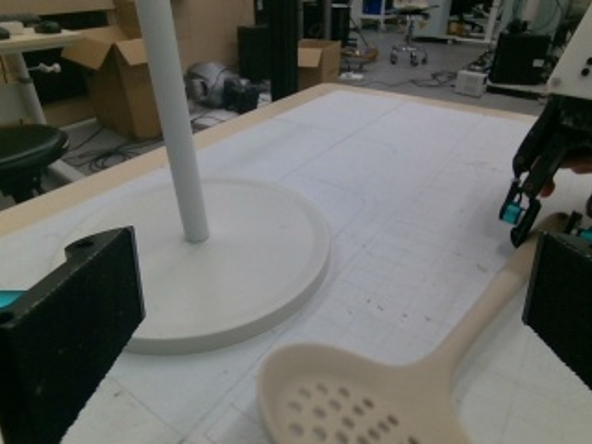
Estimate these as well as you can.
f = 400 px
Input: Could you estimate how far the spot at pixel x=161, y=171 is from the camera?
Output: Estimated at 445 mm.
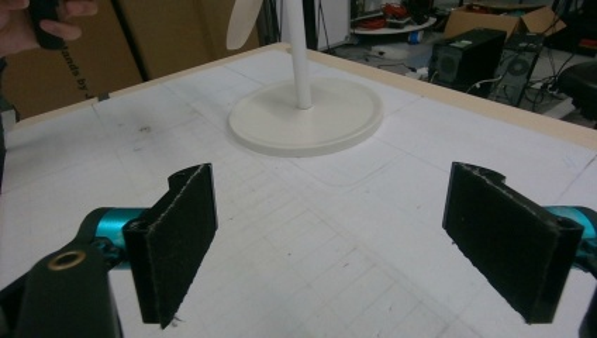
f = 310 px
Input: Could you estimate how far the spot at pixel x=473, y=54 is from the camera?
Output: Estimated at 1478 mm.
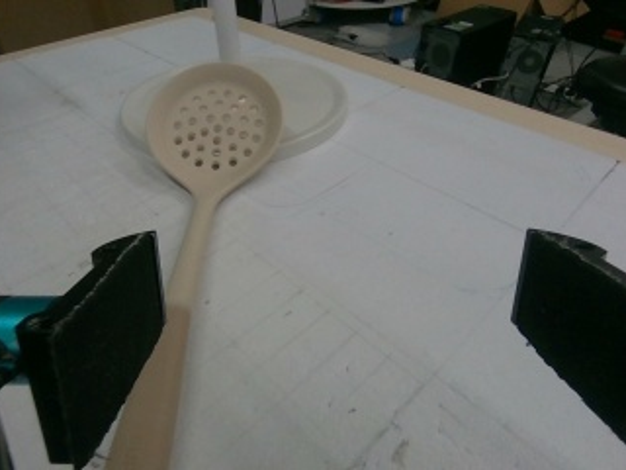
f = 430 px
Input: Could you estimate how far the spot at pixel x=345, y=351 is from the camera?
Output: Estimated at 205 mm.
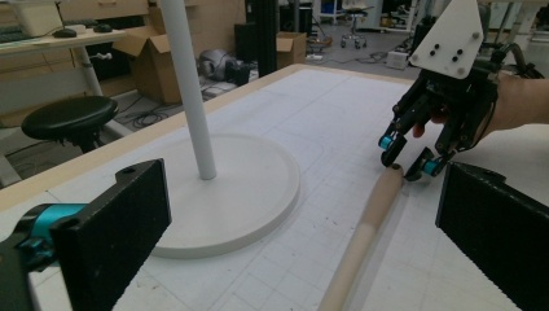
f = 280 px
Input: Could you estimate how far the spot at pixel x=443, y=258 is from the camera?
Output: Estimated at 233 mm.
